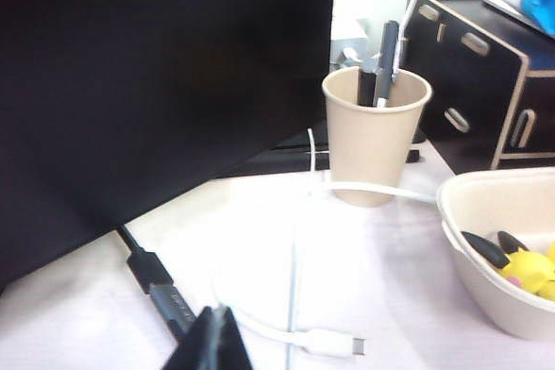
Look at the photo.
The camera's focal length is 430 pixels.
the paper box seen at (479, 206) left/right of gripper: Right
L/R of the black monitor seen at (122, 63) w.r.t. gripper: Left
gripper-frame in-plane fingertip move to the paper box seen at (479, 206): 15.6 centimetres right, 9.6 centimetres down
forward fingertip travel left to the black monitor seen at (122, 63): 14.3 centimetres
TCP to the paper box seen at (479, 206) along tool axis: 17.3 centimetres
